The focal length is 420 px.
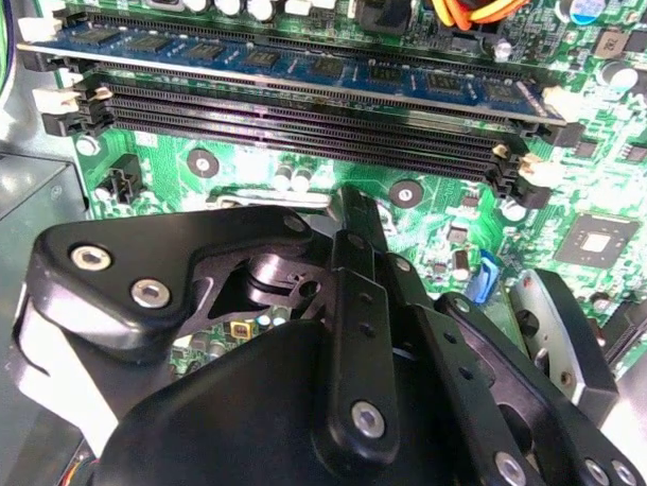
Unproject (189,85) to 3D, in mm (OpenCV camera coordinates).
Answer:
(-44, -52, 137)

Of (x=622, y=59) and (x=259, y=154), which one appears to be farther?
(x=259, y=154)

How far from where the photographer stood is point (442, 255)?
0.168 m

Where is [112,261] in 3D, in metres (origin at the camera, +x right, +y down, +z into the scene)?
(-0.036, 0.003, 0.071)

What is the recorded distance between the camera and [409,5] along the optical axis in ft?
0.279

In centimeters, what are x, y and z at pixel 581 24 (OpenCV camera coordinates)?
(7.0, -5.9, 11.2)

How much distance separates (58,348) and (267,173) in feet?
0.330

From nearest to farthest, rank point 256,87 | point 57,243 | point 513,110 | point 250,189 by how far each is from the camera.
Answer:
point 57,243, point 513,110, point 256,87, point 250,189

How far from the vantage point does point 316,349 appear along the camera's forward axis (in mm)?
82

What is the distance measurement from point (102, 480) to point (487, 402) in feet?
0.210

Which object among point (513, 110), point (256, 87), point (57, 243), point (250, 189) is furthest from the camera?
point (250, 189)

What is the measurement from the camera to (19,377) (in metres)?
0.075

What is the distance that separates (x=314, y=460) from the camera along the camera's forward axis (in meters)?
0.062

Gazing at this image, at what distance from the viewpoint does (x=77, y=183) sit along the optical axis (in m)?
0.177

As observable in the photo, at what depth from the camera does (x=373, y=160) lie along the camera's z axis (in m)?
0.141

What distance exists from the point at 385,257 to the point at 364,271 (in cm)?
1.8

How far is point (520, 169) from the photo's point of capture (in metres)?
0.127

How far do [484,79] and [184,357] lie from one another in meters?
0.202

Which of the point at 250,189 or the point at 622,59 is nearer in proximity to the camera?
the point at 622,59

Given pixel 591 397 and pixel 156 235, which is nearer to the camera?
pixel 156 235

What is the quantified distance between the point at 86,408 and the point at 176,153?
107mm

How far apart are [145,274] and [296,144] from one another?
81mm

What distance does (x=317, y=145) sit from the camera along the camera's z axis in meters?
0.140
